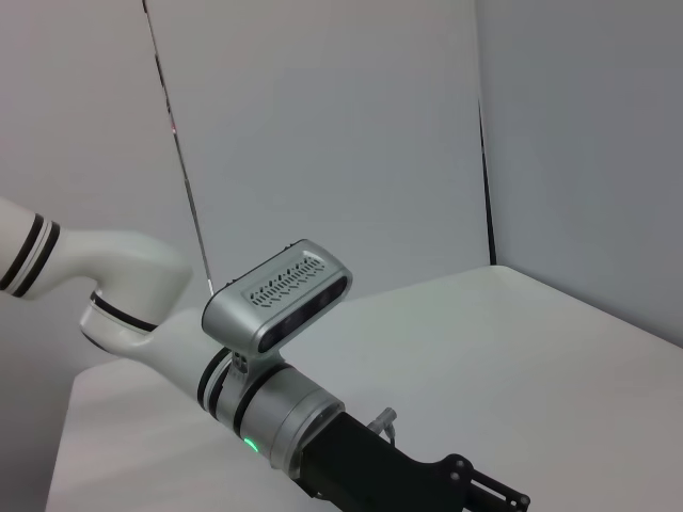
* **measured depth of point x=90, y=92:** 72.2 centimeters
* **line length point x=90, y=92 to point x=197, y=122:** 11.9 centimeters
* **straight-line distance point x=97, y=29 to point x=194, y=67:** 10.7 centimeters
* **farther object (point x=168, y=321 | point x=197, y=122):** Point x=197, y=122
